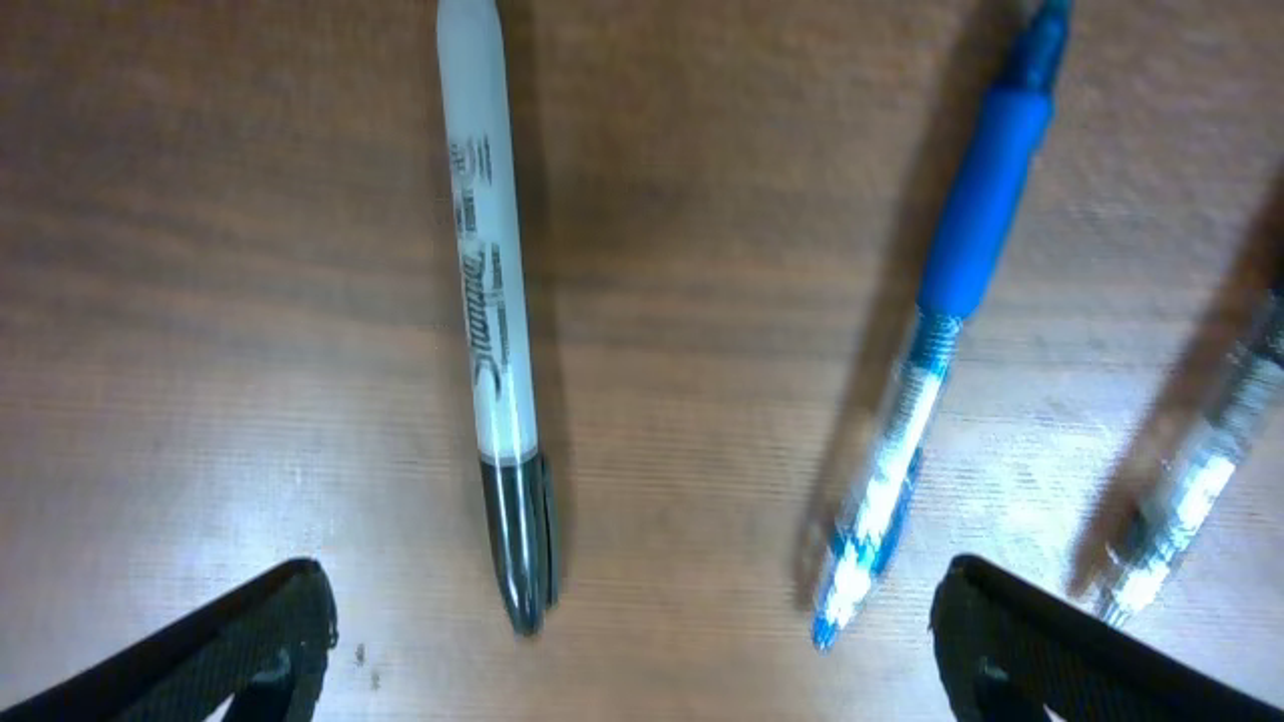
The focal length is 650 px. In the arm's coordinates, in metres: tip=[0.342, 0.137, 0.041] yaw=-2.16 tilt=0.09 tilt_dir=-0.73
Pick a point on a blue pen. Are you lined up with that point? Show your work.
Blue pen: pixel (1014, 121)
Where the gripper would land: (638, 431)
Gap right in the image ≈ 0.065 m
Gap up in the image ≈ 0.066 m
Image right, in the arm's axes = (cos(yaw), sin(yaw)) = (cos(-2.16), sin(-2.16)) = (-0.556, -0.831)
Image up, in the arm's axes = (-sin(yaw), cos(yaw)) = (0.831, -0.556)
Move = gap right × image right + gap up × image up = 0.065 × (-0.556, -0.831) + 0.066 × (0.831, -0.556) = (0.019, -0.091) m
Target = tip + move = (0.342, 0.137) + (0.019, -0.091) = (0.361, 0.046) m
Length of the move = √(0.019² + (-0.091)²) = 0.093 m
Lined up (within 0.02 m)? 0.093 ≥ 0.02, so no
